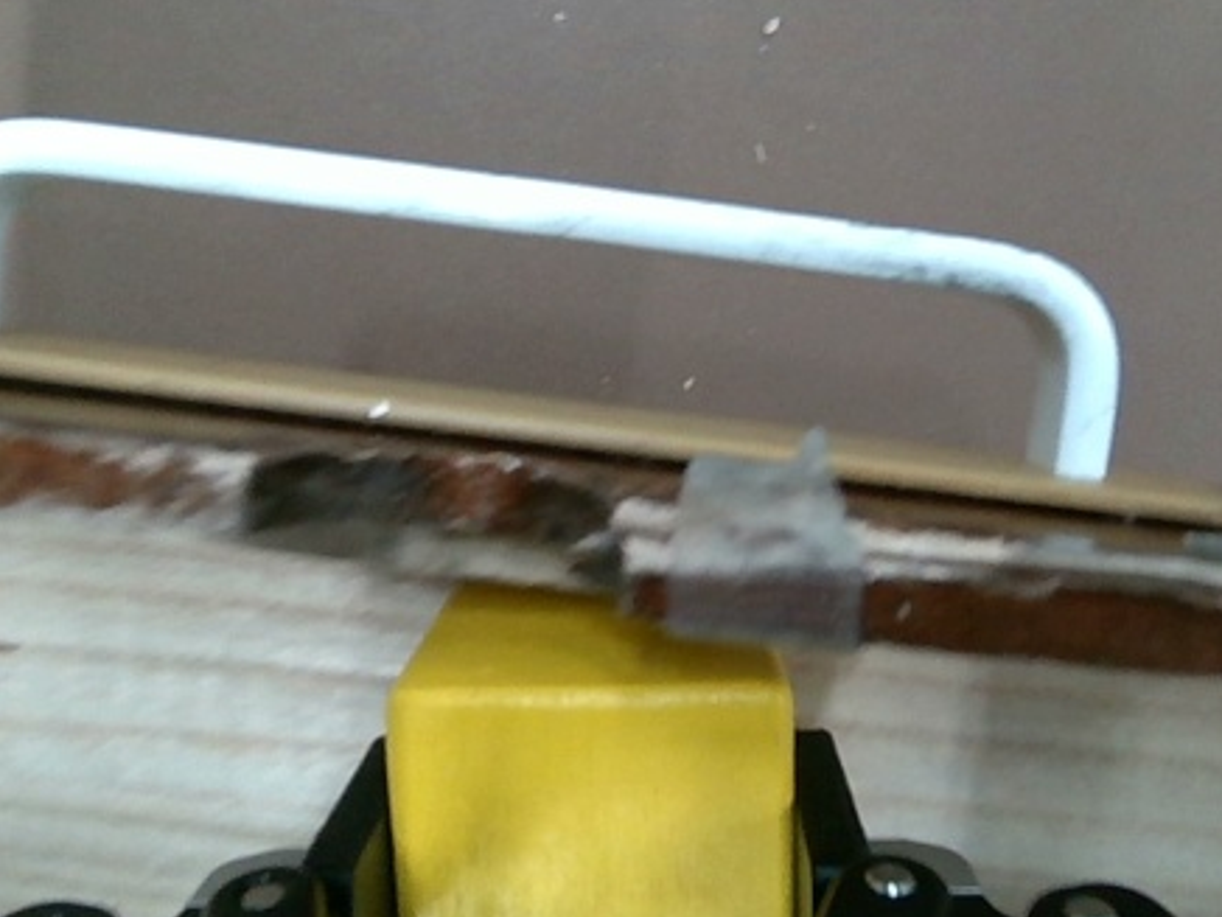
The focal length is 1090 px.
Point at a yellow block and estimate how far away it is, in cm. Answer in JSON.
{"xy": [589, 764], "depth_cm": 13.1}
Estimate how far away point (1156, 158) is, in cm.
28.9
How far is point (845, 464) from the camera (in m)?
0.139
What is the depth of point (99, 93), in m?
0.281
